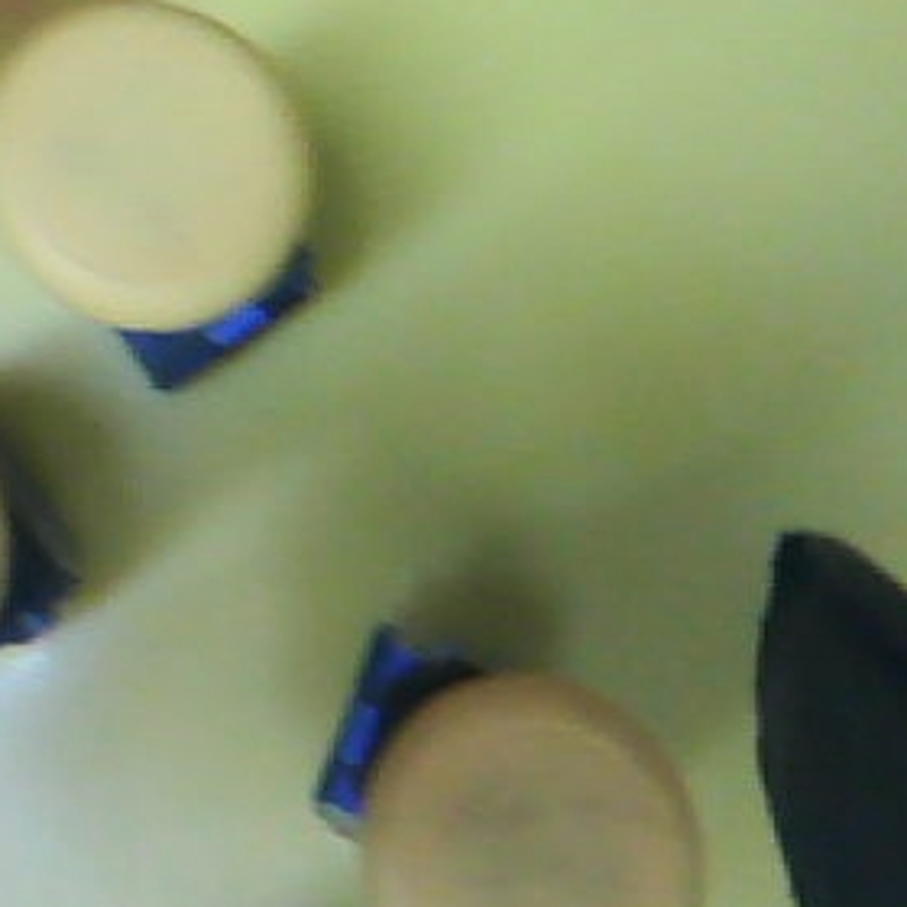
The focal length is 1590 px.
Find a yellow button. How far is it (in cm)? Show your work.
Pixel: (144, 144)
Endpoints: (98, 7), (202, 320)
Size in pixels = √((202 − 98)² + (320 − 7)²) = 330 px
Actual size ≈ 3.9 cm
Distance = focal length × actual size / size in pixels = 1590 × 3.9 / 330 = 18.8 cm
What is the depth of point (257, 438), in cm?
25.4
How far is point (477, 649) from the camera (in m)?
0.249
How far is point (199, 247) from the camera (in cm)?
18.5
